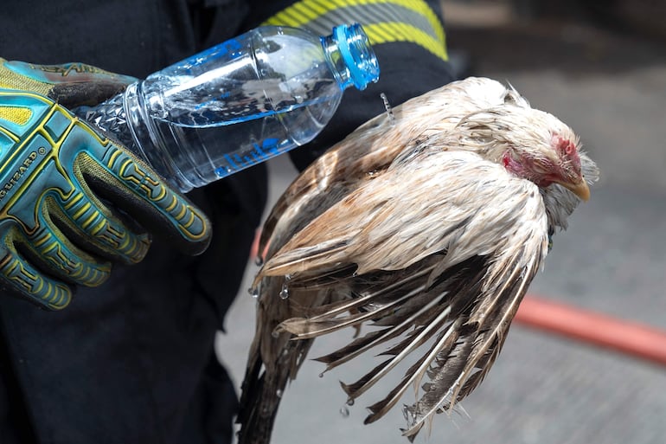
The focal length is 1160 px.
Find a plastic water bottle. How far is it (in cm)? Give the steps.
Location: (236, 102)
Opposite edges: (119, 138), (374, 55)
Size in the image = √((374 - 119)² + (138 - 55)²) = 268 px
Real size ≈ 16.0 cm
Depth = focal length × real size / size in the image = 1160 × 16.0 / 268 = 69.3 cm
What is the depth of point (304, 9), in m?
0.713
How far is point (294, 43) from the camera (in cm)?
68.9
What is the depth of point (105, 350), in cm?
73.2
